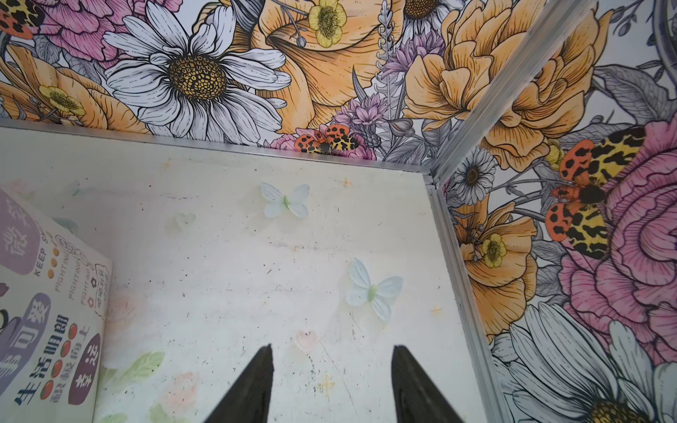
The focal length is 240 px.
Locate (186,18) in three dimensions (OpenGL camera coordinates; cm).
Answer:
(-22.2, 29.7, -36.5)

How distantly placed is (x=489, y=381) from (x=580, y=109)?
0.43 meters

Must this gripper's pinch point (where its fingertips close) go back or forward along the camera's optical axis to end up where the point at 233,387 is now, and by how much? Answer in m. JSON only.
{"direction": "back", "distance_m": 0.024}

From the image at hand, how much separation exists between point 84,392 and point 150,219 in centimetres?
24.5

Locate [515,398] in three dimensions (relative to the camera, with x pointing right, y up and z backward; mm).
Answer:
(316, -279, -406)

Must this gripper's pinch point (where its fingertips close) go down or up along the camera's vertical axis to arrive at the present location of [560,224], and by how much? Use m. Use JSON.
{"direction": "up", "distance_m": 0.052}

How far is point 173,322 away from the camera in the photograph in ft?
1.17

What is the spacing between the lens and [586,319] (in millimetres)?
318

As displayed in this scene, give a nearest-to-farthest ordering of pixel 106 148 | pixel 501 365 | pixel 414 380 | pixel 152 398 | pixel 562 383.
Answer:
pixel 414 380
pixel 152 398
pixel 562 383
pixel 501 365
pixel 106 148

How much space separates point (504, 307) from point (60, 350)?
0.63 metres

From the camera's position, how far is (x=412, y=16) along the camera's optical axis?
1.215ft

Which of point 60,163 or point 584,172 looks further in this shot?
point 60,163

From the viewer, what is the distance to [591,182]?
0.32m

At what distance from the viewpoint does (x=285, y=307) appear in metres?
0.39

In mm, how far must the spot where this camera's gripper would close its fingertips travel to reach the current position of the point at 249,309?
326

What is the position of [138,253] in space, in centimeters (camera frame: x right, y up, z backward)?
(-32.1, -4.5, -39.5)

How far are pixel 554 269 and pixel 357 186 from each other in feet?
1.20

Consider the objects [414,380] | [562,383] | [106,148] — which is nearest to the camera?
[414,380]

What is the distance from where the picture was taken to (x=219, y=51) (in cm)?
40.3

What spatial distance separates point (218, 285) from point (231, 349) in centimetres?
9.6

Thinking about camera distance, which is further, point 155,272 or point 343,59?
point 343,59

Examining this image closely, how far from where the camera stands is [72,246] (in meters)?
0.28

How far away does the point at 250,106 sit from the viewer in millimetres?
487

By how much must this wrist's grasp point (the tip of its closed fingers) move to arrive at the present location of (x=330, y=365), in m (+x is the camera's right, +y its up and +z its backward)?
(0.000, -0.152, -0.270)

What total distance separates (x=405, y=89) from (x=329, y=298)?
400mm

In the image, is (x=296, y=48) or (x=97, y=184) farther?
(x=97, y=184)

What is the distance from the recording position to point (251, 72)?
1.414 ft
